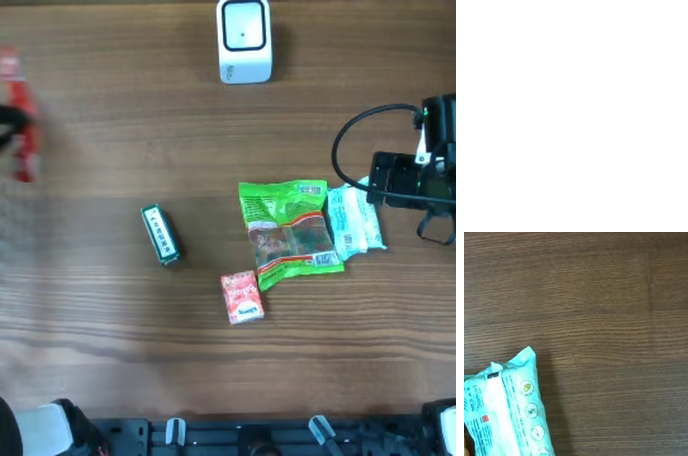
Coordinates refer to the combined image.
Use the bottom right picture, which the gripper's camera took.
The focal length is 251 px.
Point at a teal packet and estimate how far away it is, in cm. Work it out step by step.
Position in the image: (510, 433)
Edge pixels: (472, 437), (545, 418)
Size in pixels = sqrt((545 - 472)^2 + (437 - 418)^2) = 75 px
Physical size: about 6.5 cm
Distance = focal length * physical size / size in pixels = 251 * 6.5 / 75 = 21.8 cm
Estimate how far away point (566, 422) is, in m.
0.23
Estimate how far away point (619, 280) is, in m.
0.23
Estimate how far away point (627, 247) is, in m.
0.23
